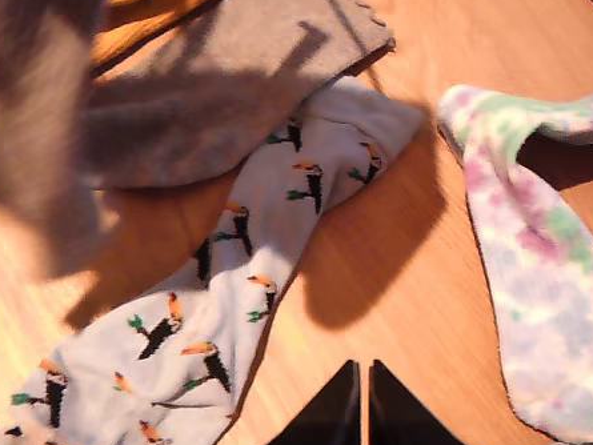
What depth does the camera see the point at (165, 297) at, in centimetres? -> Estimated at 29.3 centimetres.
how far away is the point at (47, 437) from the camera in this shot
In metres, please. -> Somewhere near 0.253 metres.
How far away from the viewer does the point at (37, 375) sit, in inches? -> Approximately 10.6 inches.
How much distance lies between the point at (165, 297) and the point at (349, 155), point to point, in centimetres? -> It comes to 11.6 centimetres.
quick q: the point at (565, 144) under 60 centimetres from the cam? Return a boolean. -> True
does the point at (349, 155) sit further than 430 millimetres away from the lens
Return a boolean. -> False
